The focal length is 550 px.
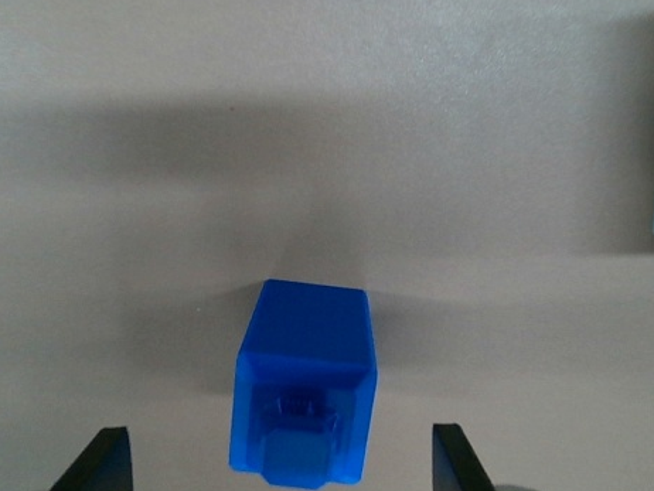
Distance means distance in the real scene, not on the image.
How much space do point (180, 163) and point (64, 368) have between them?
0.11 meters

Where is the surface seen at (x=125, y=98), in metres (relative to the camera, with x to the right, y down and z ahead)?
(-0.081, -0.059, 0.215)

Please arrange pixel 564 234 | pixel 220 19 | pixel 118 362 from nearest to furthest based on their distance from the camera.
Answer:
1. pixel 220 19
2. pixel 564 234
3. pixel 118 362

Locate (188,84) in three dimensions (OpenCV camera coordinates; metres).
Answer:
(-0.055, -0.064, 0.214)

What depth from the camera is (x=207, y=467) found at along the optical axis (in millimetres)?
265

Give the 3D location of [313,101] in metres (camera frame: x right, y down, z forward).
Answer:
(-0.005, -0.057, 0.215)

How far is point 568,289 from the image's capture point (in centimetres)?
23.5

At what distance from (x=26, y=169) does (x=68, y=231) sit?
3.1 centimetres

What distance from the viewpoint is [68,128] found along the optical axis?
21.9cm

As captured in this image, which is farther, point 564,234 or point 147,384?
point 147,384

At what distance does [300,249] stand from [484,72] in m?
0.10

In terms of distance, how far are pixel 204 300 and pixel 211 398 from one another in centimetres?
4.9

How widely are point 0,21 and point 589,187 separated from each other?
0.24 metres

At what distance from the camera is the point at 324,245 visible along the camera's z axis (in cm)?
23.2

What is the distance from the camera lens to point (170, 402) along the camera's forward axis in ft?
0.83

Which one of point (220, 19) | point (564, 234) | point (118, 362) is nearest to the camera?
point (220, 19)

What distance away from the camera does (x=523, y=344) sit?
0.24 m

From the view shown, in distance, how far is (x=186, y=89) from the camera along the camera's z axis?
0.21 meters

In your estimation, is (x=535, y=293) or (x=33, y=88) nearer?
(x=33, y=88)

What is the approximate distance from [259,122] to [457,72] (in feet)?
0.26

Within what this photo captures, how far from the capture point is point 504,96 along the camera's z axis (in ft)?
0.70

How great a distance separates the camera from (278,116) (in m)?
0.22
